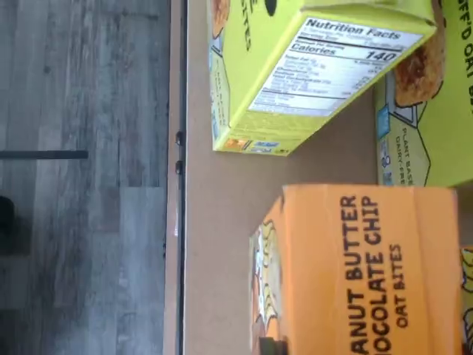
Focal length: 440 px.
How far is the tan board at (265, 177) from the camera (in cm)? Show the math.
Physical span ≈ 12.3 cm
Edges: (187, 177), (376, 179)
Span in the image = √((376 − 187)² + (179 − 177)²) = 189 px
Depth = focal length × physical span ÷ span in the image = 440 × 12.3 ÷ 189 = 28.6 cm
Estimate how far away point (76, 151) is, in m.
0.981
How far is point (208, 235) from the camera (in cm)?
26.5
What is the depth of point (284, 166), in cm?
28.3
